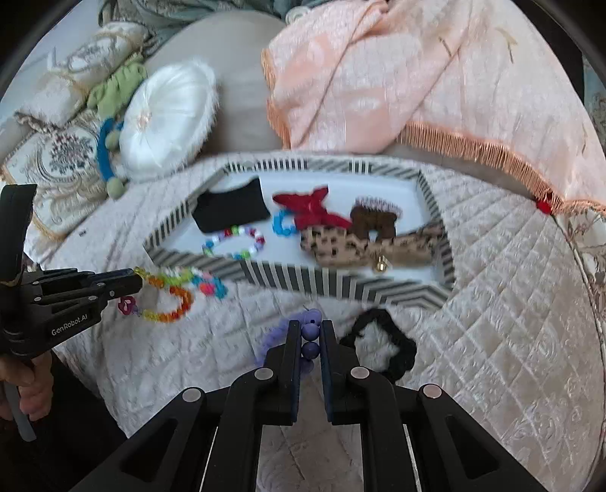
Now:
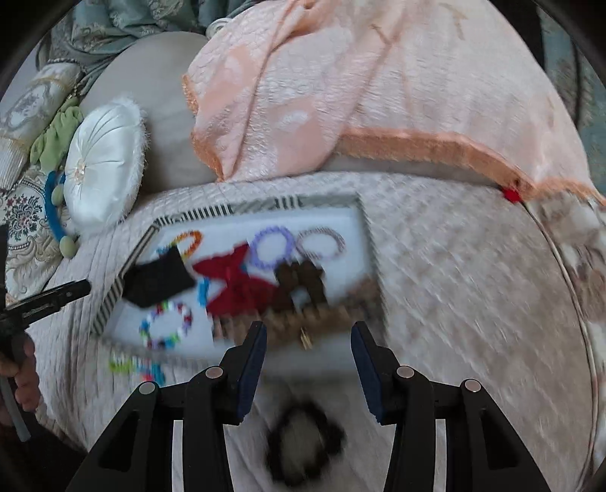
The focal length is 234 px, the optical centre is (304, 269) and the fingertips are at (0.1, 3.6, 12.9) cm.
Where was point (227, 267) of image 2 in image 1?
[308, 202]
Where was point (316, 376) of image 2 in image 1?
[387, 296]
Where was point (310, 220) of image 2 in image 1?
[377, 185]
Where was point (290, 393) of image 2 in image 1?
[362, 308]
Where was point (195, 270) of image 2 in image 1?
[275, 200]
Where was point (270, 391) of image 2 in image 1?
[343, 306]
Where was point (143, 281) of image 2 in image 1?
[215, 206]
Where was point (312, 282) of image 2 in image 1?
[386, 223]
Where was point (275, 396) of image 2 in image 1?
[348, 311]
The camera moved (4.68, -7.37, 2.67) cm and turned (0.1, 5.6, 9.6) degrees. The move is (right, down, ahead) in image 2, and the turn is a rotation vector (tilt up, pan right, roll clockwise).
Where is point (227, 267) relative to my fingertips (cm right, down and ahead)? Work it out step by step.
In image 1: (308, 202)
Lens distortion: small
With the camera's turn undone = (308, 202) rotated by (-0.1, -5.6, -9.6) degrees = (274, 204)
Parallax in y = 204 - 267 = -63 px
Pixels from centre = 204 - 269 = -65 px
Depth = (focal length * move down - pixels from centre * move ahead) / parallax = (234 * (-7.37) - (-65) * 2.67) / (-63) = (-1724.58 - (-173.55)) / (-63) = -1551.03 / (-63) = 24.6 cm
Right of the camera: about -8.5 cm
Down from the camera: about -0.2 cm
Offset = (right, down, depth) - fingertips = (-8.5, -0.2, 24.6) - (0.1, 3.6, 12.9) = (-8.6, -3.8, 11.7) cm
Between the fingers? no
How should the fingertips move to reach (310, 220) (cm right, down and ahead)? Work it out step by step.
In image 1: (377, 185)
Lens distortion: too large to triangulate
Depth by eye: about 30.9 cm
Right of the camera: about 0.7 cm
Down from the camera: about -6.6 cm
Offset = (right, down, depth) - fingertips = (0.7, -6.6, 30.9) - (0.1, 3.6, 12.9) = (0.6, -10.2, 18.0) cm
Between the fingers? no
